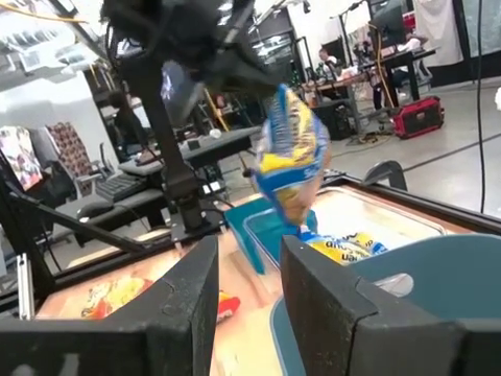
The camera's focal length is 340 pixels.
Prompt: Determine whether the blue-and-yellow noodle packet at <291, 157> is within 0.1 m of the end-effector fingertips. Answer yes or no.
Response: no

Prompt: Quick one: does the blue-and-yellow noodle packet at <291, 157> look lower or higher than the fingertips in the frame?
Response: higher

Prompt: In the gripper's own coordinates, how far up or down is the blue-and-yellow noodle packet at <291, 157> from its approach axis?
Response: 0.034 m down

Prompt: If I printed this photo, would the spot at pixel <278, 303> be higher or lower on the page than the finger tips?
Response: lower

